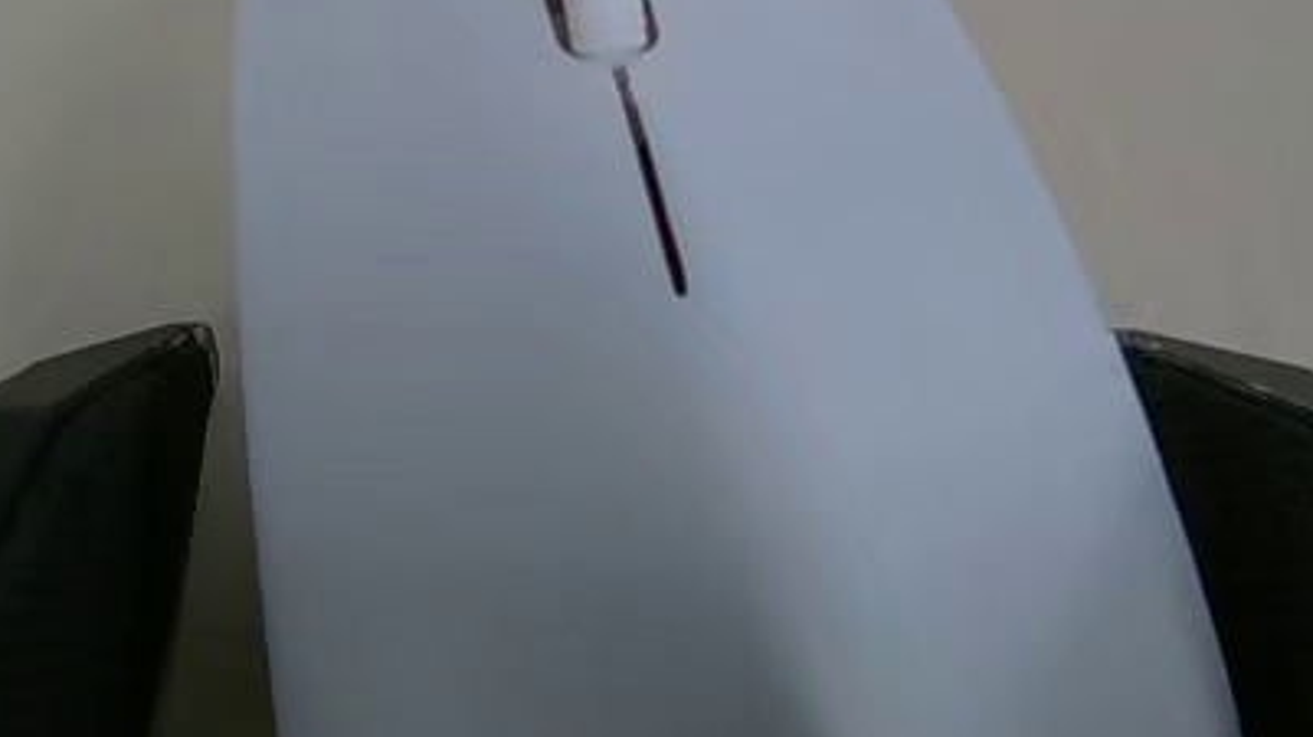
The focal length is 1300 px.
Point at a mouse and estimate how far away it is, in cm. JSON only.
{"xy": [666, 443], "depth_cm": 7.3}
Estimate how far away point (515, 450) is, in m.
0.074
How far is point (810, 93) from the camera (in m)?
0.090
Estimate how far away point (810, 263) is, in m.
0.080
